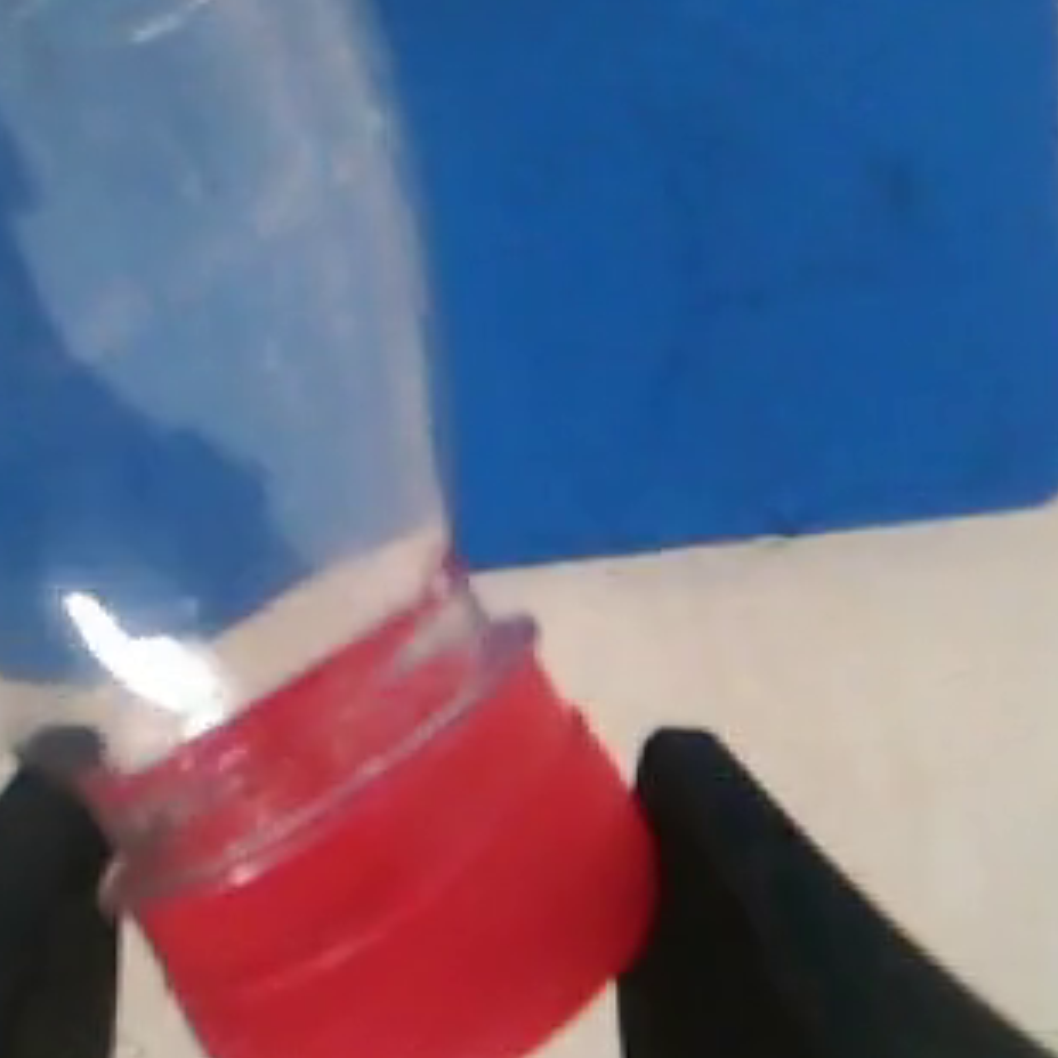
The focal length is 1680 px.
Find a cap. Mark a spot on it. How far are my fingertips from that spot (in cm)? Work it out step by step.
Where the fingertips would meet: pixel (374, 856), depth ≈ 12.0 cm
Cap: pixel (374, 960), depth ≈ 9.2 cm
Ahead = object depth - fingertip depth = 9.2 - 12.0 = -2.8 cm
Right of the fingertips ≈ 0.0 cm
Down from the fingertips ≈ -0.2 cm
Total distance = √(ahead² + right² + down²) = √((-2.8)² + 0.0² + (-0.2)²) = 2.8 cm
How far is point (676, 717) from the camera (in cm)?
17.6
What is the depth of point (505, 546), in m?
0.17
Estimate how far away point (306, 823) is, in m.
0.09
